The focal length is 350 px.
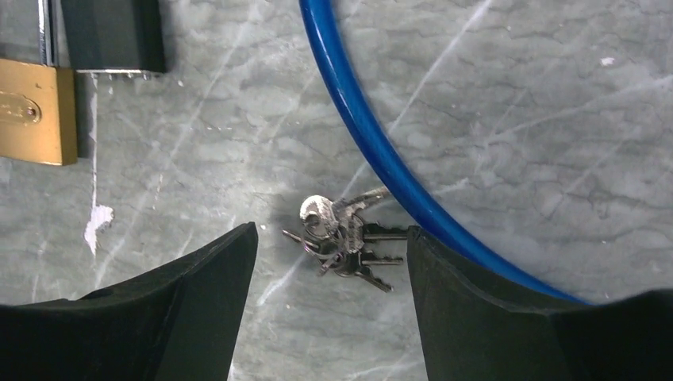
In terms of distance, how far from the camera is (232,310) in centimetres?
11.8

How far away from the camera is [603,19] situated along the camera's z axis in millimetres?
124

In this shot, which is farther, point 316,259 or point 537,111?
point 316,259

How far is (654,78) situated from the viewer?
0.127 m

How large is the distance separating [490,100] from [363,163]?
0.058 metres

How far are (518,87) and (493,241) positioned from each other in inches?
2.57

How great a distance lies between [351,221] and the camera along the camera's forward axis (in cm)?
15.9

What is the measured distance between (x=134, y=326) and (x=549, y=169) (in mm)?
149

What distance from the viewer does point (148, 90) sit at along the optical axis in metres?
0.158

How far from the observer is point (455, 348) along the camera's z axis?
8.3 centimetres

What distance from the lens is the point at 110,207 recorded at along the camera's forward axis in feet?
0.584

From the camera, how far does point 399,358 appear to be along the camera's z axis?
0.175 m

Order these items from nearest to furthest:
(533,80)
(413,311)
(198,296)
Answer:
(198,296) < (533,80) < (413,311)

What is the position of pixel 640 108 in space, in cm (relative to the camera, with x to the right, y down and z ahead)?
(11.4, -3.1, 13.0)

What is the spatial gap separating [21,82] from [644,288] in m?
0.286

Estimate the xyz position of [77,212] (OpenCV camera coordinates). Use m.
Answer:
(-0.142, 0.012, 0.182)

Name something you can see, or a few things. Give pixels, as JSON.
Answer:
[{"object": "ring", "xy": [341, 239]}, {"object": "glossy blue rubber-coated cable", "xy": [369, 135]}]

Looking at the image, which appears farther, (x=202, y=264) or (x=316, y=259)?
(x=316, y=259)
